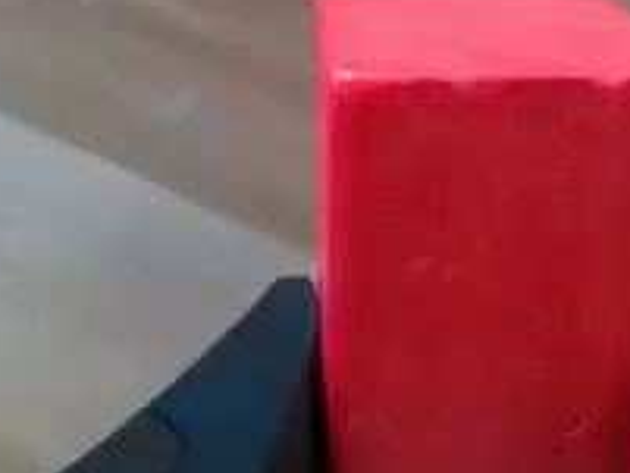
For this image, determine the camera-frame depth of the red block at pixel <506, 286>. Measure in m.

0.083 metres

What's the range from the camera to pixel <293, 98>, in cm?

13.6 centimetres

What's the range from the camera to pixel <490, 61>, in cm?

8.1 centimetres

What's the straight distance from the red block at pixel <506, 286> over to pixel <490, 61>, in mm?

18 millimetres

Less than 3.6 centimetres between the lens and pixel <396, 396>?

nope

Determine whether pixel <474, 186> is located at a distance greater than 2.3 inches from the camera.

yep

